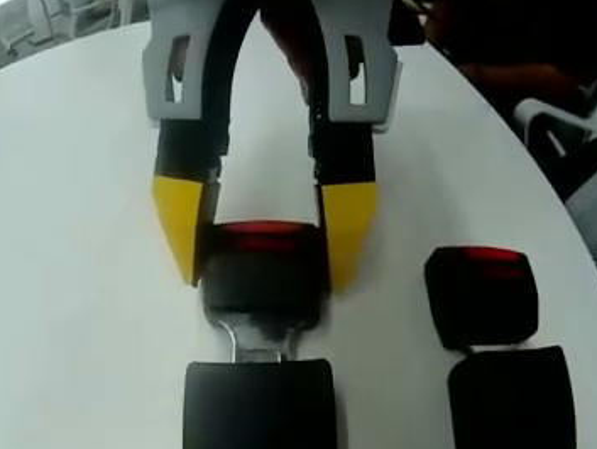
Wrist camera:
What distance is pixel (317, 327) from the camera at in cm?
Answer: 15 cm
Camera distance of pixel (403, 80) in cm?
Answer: 34 cm
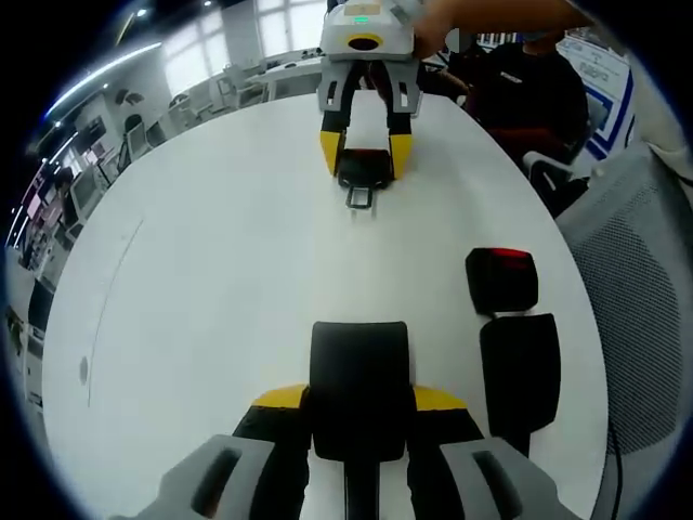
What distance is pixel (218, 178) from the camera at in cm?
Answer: 25 cm
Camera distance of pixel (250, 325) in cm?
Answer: 15 cm
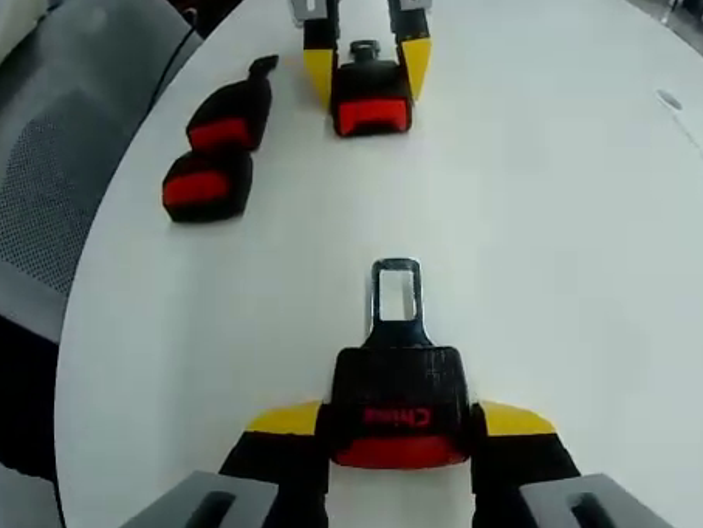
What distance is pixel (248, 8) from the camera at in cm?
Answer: 45 cm
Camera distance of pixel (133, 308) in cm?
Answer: 17 cm
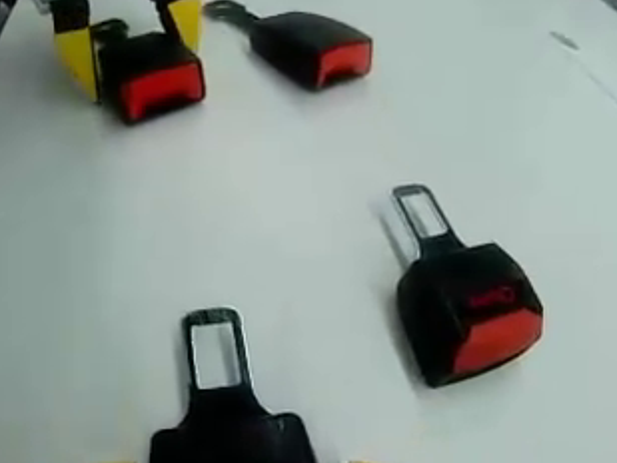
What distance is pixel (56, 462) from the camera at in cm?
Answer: 11 cm
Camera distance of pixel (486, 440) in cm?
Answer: 15 cm
